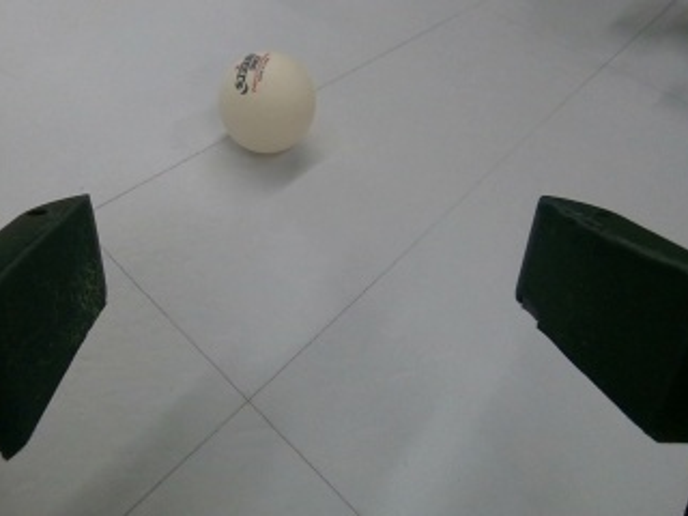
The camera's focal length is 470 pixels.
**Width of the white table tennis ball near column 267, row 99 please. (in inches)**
1.5

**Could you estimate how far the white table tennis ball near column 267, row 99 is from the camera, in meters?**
0.175

